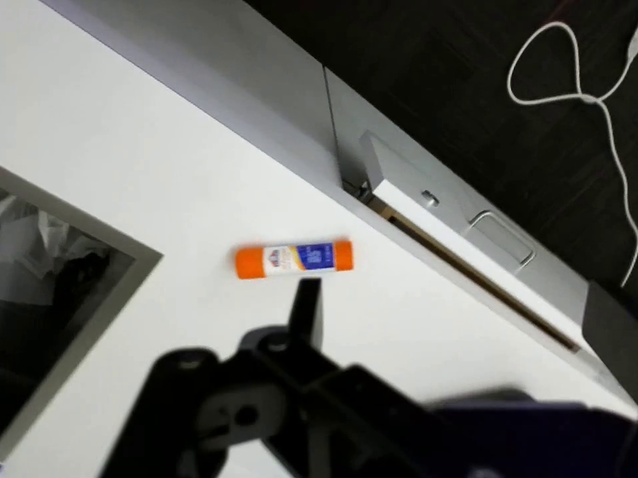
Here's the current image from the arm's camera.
From the viewpoint of this photo, the orange glue stick seen at 294,259 is forty-four centimetres away.
Between the spot at 474,106 and the drawer seen at 483,247, the one more in the foreground is the drawer seen at 483,247.
The camera sees the spot at 4,358 at a depth of fifty-four centimetres.
The depth of the spot at 149,23 is fifty-five centimetres.
Measured in 3D, the distance from the drawer seen at 483,247 to the spot at 4,358 is fifty-three centimetres.
The z-distance from the camera to the spot at 592,164 is one hundred forty-five centimetres.
Looking at the spot at 541,239 and the spot at 417,63, what sits nearer the lens is the spot at 417,63.
The spot at 553,93 appears at a camera distance of one hundred thirty-three centimetres.
